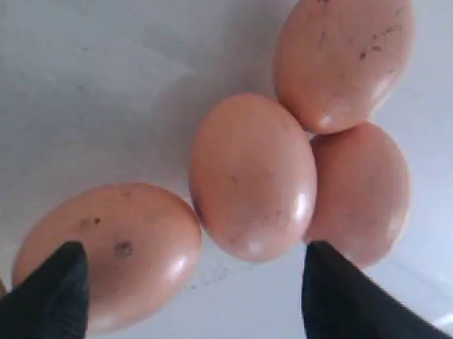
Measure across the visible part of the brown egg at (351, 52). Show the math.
True size ≈ 4.1 cm
Opposite edges: (293, 8), (395, 85)
Size in pixels = sqrt((395 - 293)^2 + (85 - 8)^2) = 128 px
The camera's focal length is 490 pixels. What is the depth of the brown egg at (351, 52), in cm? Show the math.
Depth = focal length * true size / size in pixels = 490 * 4.1 / 128 = 15.7 cm
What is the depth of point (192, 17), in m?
0.176
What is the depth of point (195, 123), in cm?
18.7
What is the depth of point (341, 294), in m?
0.098
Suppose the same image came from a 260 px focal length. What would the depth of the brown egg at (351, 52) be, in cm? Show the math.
Depth = focal length * true size / size in pixels = 260 * 4.1 / 128 = 8.3 cm
